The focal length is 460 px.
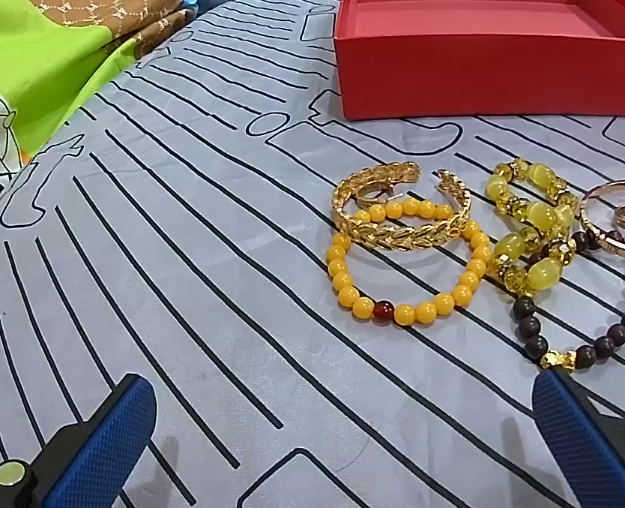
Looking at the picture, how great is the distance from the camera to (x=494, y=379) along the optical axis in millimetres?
136

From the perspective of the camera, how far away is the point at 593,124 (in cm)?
21.7

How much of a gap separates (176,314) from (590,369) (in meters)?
0.152

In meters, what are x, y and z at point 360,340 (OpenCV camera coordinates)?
(0.016, 0.029, 0.155)

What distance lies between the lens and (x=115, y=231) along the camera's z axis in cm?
21.4

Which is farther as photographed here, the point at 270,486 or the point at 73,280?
the point at 73,280

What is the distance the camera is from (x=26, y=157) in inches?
13.80

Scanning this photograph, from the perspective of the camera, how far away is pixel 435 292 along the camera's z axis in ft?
0.538

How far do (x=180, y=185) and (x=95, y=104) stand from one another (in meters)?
0.168

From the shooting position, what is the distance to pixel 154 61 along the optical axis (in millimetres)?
375

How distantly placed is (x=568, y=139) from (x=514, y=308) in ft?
0.393

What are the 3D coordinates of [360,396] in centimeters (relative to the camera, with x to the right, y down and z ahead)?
(1.5, 4.5, 14.0)

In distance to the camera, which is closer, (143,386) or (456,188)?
(143,386)

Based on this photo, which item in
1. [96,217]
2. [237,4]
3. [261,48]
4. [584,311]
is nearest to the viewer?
[584,311]

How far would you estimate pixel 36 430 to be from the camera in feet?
0.468

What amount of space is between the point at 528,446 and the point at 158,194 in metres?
0.202

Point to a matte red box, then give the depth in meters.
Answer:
(527, 80), 0.213 meters

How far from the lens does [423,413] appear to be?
0.435 ft
